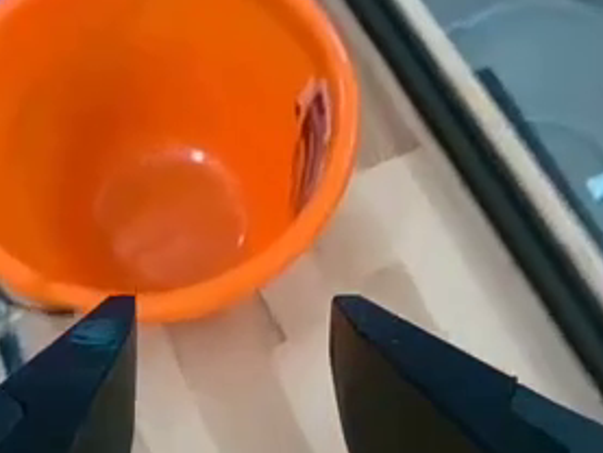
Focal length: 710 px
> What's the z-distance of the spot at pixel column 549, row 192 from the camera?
40.6 centimeters
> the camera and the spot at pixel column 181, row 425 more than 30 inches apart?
no
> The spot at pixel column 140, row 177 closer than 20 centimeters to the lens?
no
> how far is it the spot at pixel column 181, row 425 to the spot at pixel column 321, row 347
8.2 centimeters
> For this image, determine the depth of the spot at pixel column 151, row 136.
38.1 centimeters
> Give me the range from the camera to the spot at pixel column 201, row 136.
38.5 centimeters
